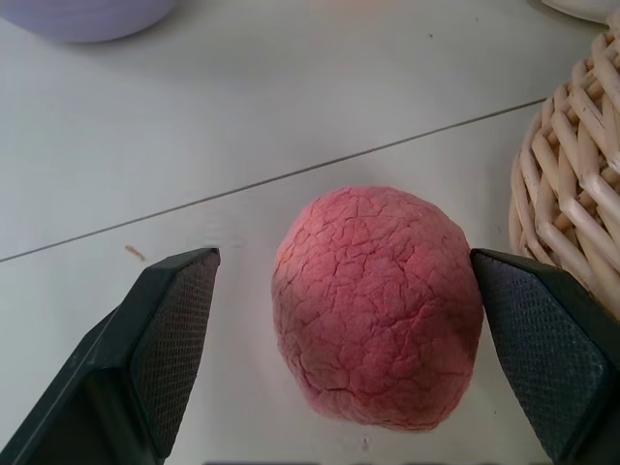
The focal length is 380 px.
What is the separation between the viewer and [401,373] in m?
0.08

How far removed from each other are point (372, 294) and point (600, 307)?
41mm

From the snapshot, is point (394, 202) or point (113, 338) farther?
point (394, 202)

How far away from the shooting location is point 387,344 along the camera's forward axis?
0.08 metres

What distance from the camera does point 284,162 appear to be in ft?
0.55

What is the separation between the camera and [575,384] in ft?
0.20

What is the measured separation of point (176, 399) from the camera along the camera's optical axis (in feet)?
0.24

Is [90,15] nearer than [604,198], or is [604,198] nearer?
[604,198]

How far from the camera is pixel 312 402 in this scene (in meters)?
0.09

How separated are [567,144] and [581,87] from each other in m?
0.02

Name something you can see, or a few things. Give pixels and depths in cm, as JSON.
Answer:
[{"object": "round pink peach", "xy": [379, 309], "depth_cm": 8.2}]

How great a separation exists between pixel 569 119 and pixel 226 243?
122 mm

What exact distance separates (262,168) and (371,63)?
0.09 metres

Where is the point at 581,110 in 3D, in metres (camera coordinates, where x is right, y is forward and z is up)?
(0.078, 0.109, 0.035)

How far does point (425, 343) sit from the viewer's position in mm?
81

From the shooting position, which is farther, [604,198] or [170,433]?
[604,198]

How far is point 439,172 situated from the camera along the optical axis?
0.16m

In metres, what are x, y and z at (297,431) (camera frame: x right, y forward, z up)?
(-0.003, 0.104, -0.054)
